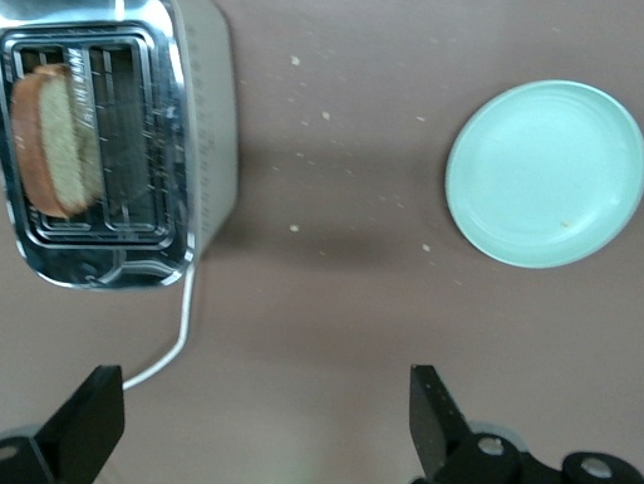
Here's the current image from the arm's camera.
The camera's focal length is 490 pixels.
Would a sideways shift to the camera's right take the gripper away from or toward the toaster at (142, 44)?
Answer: Away from
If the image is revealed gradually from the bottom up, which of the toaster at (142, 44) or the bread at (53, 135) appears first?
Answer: The bread
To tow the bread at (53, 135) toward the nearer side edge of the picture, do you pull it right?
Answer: No
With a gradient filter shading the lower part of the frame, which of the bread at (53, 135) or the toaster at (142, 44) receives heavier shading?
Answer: The bread
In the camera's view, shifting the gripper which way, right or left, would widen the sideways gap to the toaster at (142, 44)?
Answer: Right
